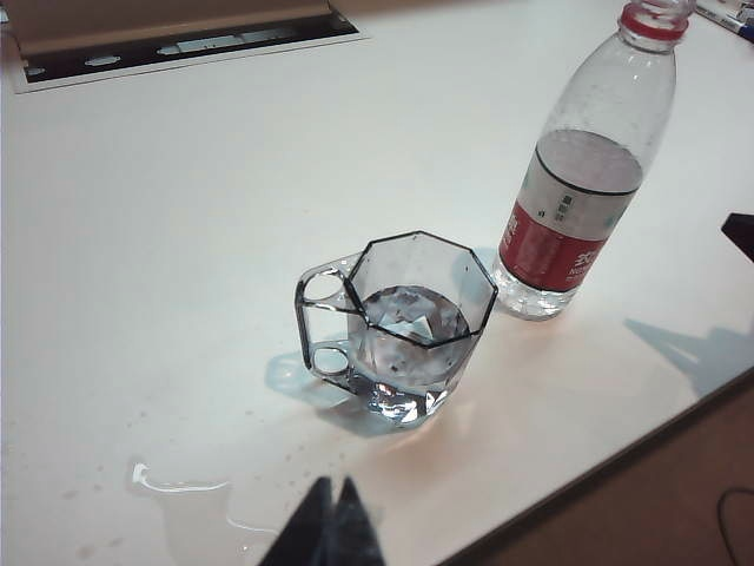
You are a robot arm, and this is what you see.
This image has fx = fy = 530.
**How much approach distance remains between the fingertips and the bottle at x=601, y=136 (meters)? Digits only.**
0.245

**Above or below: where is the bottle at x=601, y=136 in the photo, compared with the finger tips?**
above

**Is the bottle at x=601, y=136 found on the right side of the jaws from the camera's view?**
yep

